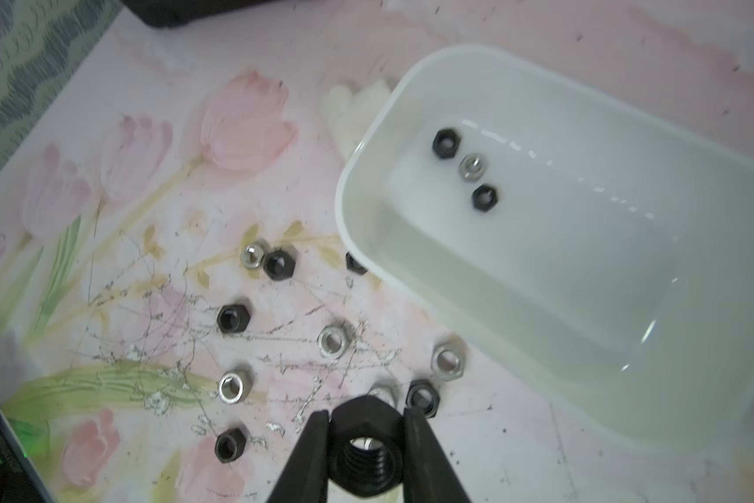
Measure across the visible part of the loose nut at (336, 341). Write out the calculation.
Actual size ≈ 2.8 cm
Edges: (317, 341), (350, 341)
Size in pixels = 350 − 317 = 33 px
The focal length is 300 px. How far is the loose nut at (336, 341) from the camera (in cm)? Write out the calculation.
Distance from the camera = focal length × actual size / size in pixels = 300 × 2.8 / 33 = 25.5 cm
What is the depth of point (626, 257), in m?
0.221
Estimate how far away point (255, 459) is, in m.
0.246
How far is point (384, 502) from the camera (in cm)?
22.3
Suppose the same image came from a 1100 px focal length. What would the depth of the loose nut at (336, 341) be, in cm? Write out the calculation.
Distance from the camera = focal length × actual size / size in pixels = 1100 × 2.8 / 33 = 93.3 cm
